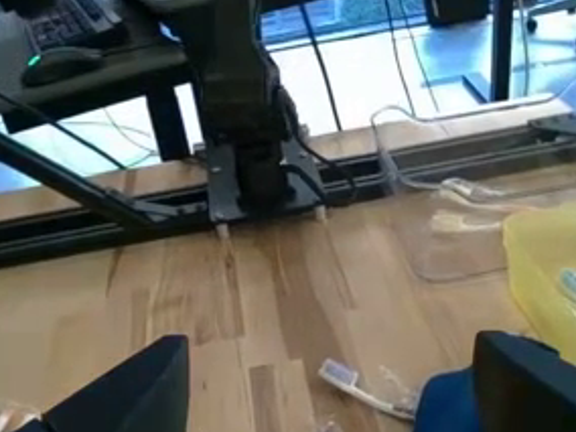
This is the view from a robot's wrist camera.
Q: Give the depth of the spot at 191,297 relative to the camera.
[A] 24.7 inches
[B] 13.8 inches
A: [A]
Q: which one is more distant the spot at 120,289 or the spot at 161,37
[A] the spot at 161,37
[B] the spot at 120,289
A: [A]
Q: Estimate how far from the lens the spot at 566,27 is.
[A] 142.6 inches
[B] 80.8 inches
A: [A]
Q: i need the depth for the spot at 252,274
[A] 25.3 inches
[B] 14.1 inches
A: [A]
